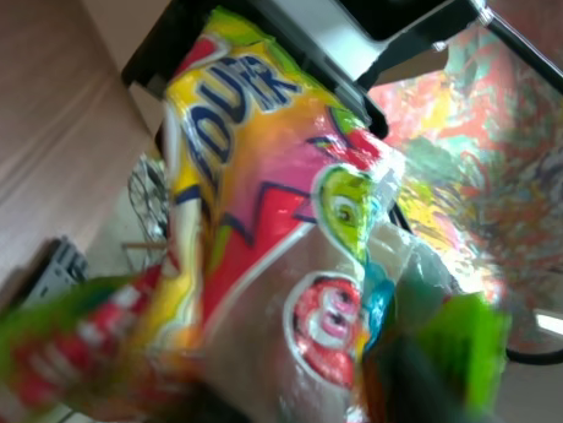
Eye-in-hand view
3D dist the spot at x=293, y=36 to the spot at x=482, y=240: 112in
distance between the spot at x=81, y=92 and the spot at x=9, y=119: 7in
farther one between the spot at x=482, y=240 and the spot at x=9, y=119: the spot at x=482, y=240
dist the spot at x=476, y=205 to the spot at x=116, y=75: 90in
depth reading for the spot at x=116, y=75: 33in
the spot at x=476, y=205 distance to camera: 96in
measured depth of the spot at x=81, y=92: 28in
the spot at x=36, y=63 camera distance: 24in
